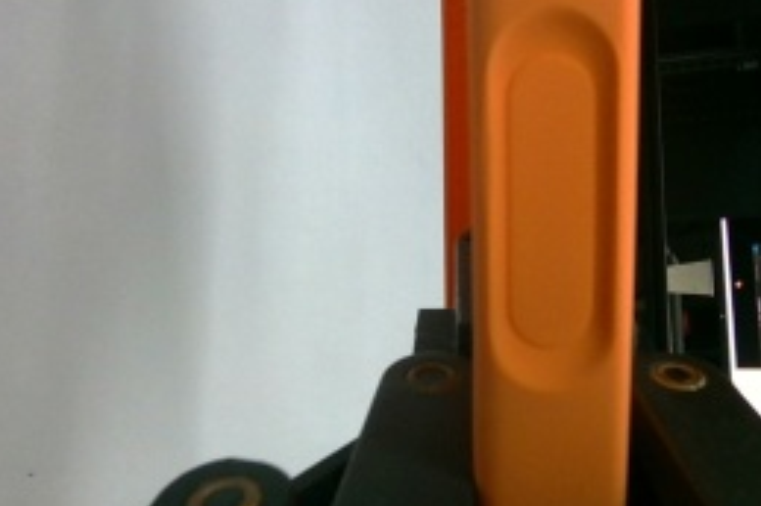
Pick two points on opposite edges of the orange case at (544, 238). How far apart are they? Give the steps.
Actual size: about 1.3 cm
Endpoints: (474, 238), (633, 238)
Size in pixels = 633 - 474 = 159 px
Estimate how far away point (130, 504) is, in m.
0.16
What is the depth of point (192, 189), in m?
0.19
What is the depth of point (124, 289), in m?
0.16
